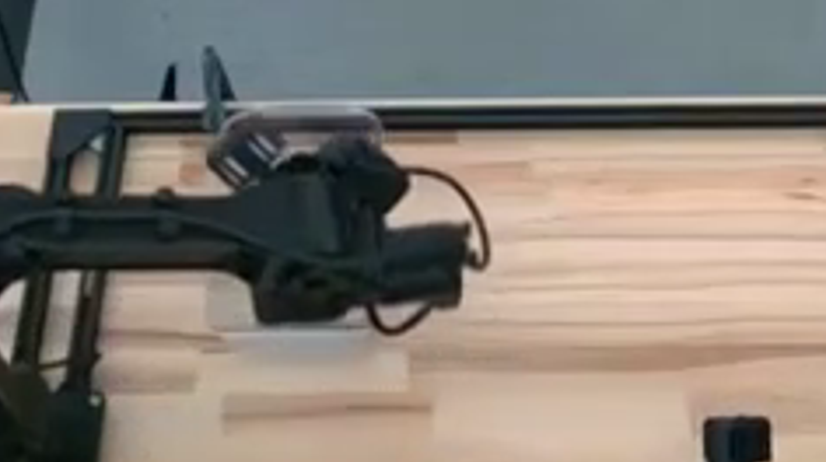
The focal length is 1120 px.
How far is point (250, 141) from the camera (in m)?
0.838
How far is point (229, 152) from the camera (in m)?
0.841
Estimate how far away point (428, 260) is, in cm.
79.7
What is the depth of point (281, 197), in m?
0.731
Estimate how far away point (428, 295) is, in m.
0.809
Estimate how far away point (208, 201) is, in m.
0.719
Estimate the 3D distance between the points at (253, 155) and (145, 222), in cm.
16.3
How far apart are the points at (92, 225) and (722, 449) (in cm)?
43.4
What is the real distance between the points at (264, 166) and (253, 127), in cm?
3.1
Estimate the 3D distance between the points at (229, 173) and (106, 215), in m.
0.168
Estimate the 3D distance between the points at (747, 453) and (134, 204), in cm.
43.7
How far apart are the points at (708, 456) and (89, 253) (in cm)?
42.5
